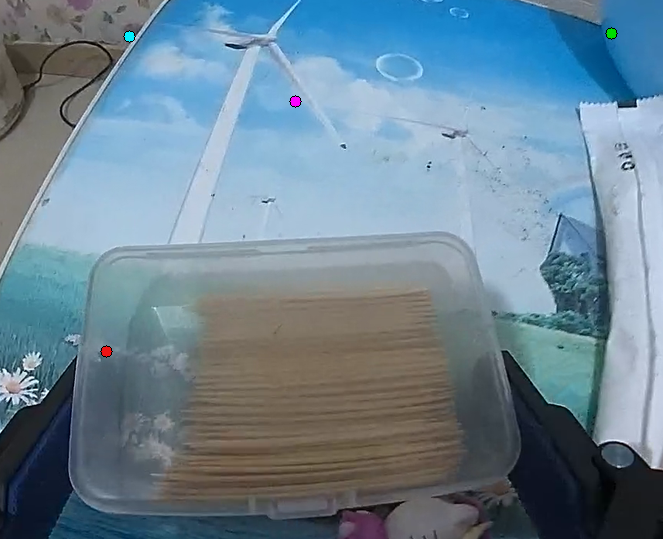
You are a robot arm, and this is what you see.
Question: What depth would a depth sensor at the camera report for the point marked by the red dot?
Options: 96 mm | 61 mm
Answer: 96 mm

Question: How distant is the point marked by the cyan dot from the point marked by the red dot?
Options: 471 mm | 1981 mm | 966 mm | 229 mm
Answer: 966 mm

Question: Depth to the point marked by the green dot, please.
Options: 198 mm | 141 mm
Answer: 198 mm

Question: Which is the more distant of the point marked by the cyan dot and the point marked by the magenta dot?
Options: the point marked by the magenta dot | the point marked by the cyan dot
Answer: the point marked by the cyan dot

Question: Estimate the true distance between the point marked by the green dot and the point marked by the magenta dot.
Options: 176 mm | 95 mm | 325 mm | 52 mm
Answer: 176 mm

